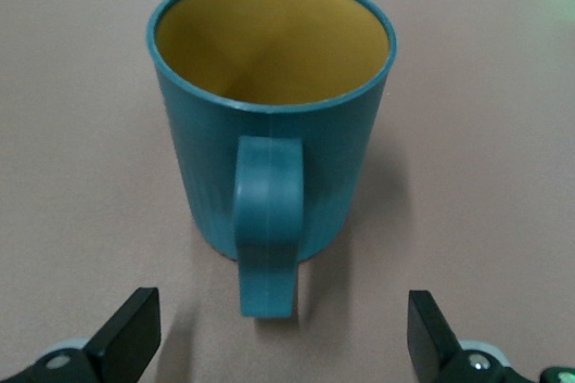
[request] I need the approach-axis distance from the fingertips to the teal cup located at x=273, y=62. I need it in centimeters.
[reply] Roughly 2.7 centimeters.
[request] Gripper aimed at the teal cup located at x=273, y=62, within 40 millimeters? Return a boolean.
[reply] False
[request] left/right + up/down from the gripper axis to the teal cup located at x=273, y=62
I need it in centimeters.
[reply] Left 0.7 centimeters; up 9.3 centimeters.
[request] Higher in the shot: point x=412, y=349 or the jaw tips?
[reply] The jaw tips.
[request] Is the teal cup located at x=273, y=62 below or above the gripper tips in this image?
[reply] Above.
